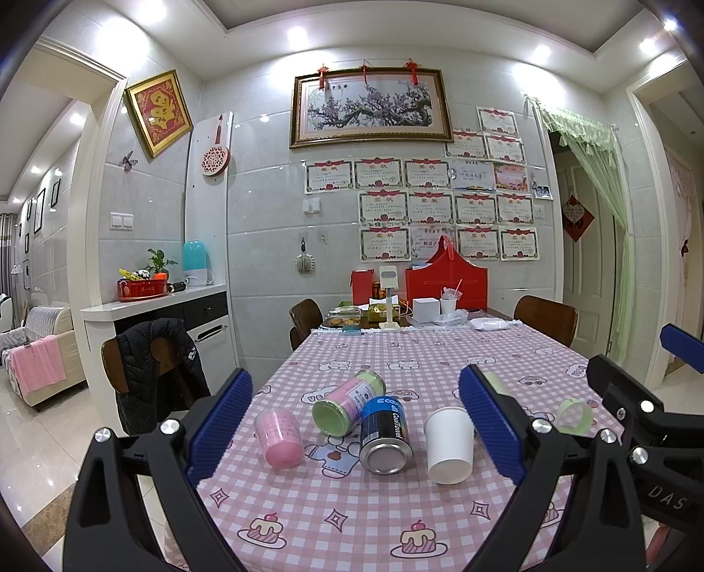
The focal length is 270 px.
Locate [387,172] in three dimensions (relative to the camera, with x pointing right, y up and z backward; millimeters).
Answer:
(183, 673, -1392)

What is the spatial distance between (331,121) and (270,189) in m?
0.548

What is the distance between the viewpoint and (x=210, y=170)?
1.399 m

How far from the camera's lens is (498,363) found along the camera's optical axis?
1.947ft

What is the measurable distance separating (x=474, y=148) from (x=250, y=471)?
172.3 cm

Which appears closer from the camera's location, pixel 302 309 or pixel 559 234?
pixel 302 309

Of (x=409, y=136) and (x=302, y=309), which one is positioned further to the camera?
(x=409, y=136)

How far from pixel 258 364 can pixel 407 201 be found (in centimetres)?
132.6

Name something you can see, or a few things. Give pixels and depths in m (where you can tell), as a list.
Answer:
- pink checked tablecloth [396, 518]: 0.211 m
- blue can [385, 435]: 0.285 m
- small clear green cup [574, 415]
- white paper cup [449, 445]: 0.265 m
- pink-green tin [347, 403]: 0.377 m
- pink cup [278, 438]: 0.300 m

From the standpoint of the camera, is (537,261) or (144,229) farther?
(537,261)

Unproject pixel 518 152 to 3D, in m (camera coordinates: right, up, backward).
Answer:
(1.013, 0.874, -1.286)

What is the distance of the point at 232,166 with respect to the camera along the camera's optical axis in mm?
1461

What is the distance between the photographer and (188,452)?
0.060 meters

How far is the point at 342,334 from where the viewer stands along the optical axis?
3.051ft

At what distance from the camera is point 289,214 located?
1.473 meters

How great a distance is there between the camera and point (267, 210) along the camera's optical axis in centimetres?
148.0

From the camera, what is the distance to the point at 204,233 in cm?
150.0

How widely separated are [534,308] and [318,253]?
113.8cm
